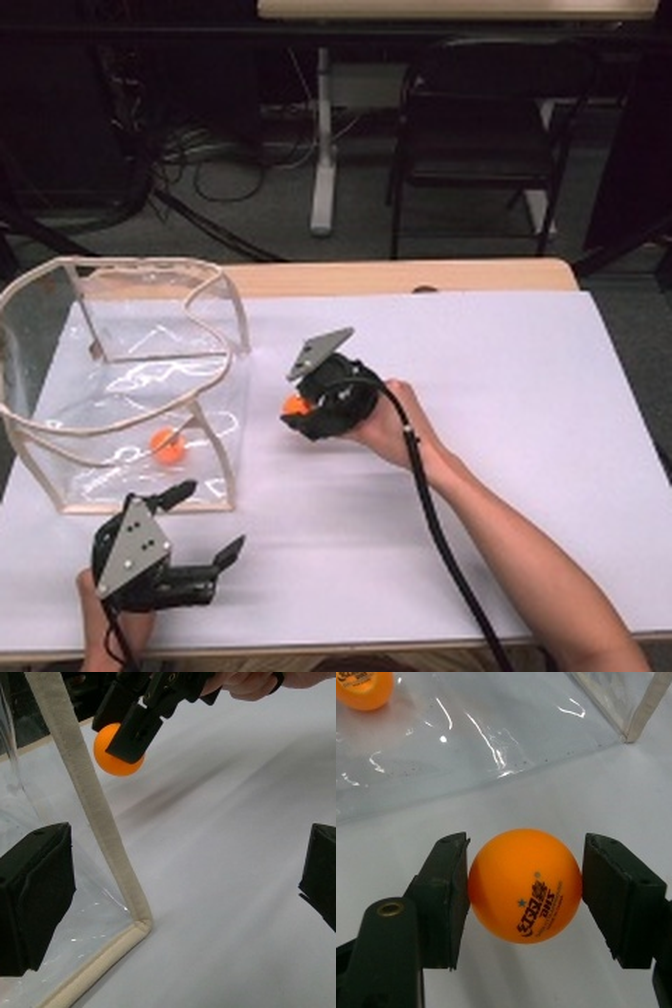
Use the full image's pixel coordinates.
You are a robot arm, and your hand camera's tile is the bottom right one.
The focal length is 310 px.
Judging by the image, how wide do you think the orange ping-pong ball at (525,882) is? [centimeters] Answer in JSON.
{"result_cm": 3.1}
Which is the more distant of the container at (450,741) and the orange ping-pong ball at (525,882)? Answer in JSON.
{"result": "container"}
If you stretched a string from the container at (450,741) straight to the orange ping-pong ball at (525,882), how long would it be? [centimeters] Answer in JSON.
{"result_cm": 15.0}
